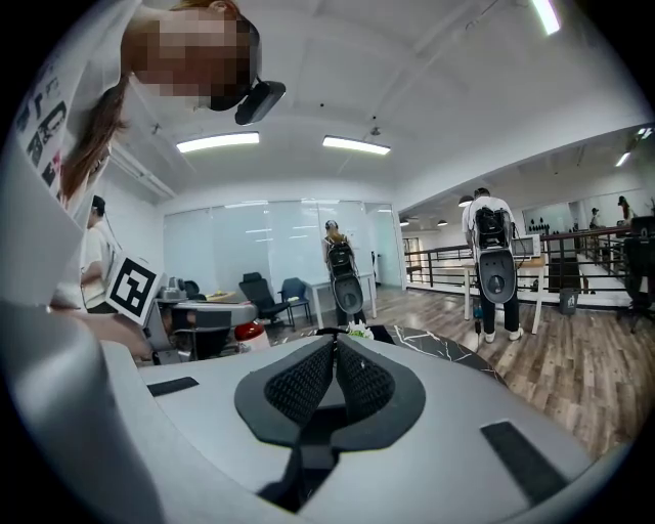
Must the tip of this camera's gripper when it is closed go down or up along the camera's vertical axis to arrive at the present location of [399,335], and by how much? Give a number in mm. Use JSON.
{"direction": "down", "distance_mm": 238}

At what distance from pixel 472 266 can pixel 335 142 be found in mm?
2588

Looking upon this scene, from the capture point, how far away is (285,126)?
2.215 metres

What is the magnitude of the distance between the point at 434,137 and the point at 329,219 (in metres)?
2.863

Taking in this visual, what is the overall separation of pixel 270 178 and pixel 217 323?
3431mm

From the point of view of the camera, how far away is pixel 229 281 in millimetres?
2504

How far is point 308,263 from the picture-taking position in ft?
10.005

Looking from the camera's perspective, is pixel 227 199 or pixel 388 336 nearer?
pixel 388 336

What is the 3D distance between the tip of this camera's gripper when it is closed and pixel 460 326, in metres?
2.234

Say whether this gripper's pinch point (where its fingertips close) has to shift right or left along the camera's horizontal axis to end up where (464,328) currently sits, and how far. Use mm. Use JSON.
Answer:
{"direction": "right", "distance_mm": 1567}

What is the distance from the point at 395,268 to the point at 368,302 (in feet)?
4.154

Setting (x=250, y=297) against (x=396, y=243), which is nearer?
(x=250, y=297)

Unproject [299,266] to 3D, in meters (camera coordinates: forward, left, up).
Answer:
(2.980, 0.710, -0.115)

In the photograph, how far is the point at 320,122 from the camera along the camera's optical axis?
84.85 inches

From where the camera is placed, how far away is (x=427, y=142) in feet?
8.344

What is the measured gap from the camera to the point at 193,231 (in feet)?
7.574

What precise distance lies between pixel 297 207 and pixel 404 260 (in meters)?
2.901

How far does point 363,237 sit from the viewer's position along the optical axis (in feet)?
11.481

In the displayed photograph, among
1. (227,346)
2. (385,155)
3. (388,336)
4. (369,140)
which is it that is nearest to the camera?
(388,336)

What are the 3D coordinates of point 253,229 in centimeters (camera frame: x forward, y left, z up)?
(270.8, 156.3, 59.0)

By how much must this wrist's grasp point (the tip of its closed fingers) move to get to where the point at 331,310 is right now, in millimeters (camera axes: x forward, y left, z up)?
(3023, 88, -985)

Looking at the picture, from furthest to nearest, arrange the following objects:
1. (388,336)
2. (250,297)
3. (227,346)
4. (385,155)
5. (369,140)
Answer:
(385,155) > (369,140) > (250,297) > (227,346) > (388,336)

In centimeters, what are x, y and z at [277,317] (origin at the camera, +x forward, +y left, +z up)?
(266.6, 106.7, -105.4)

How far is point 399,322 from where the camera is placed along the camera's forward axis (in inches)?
81.13

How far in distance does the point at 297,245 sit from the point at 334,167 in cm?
202.5

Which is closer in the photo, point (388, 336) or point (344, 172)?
point (388, 336)

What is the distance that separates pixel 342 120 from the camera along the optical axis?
7.365 feet
